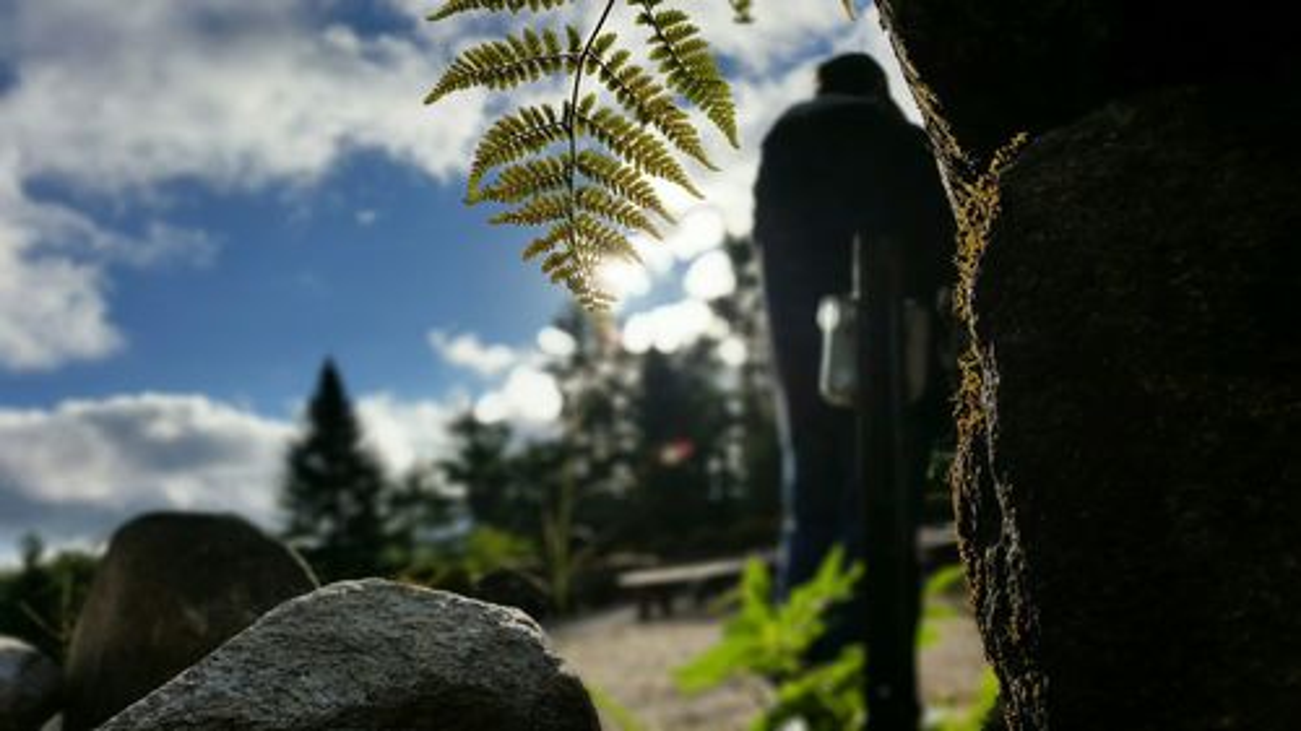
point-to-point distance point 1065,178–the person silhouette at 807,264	1.58 metres
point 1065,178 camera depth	2.81 metres
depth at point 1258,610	2.63 metres
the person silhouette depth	4.36 metres
